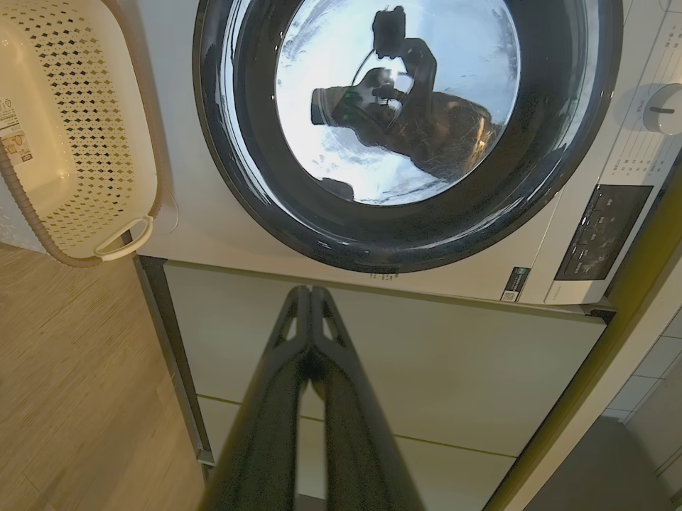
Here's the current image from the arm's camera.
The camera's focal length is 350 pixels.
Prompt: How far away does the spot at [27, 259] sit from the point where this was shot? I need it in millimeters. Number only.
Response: 451

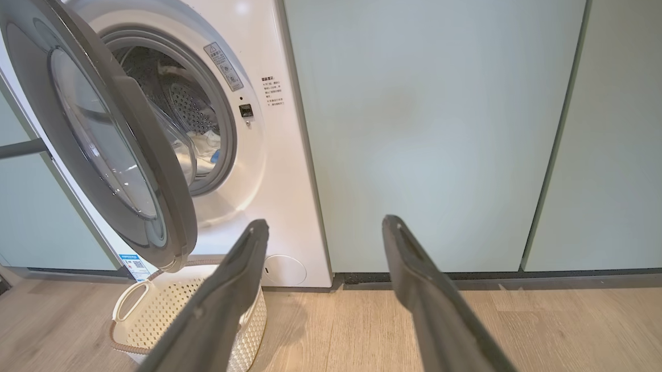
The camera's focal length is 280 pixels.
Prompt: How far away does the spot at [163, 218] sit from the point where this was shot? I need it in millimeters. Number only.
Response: 359

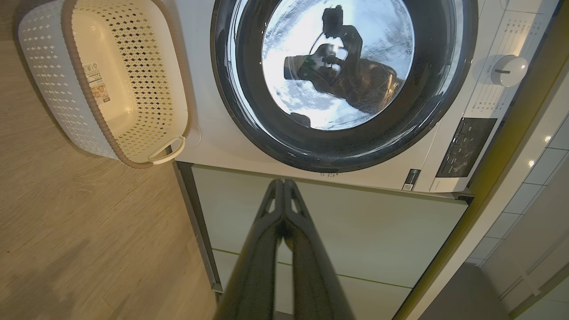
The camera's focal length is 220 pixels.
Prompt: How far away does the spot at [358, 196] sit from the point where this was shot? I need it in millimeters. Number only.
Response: 602

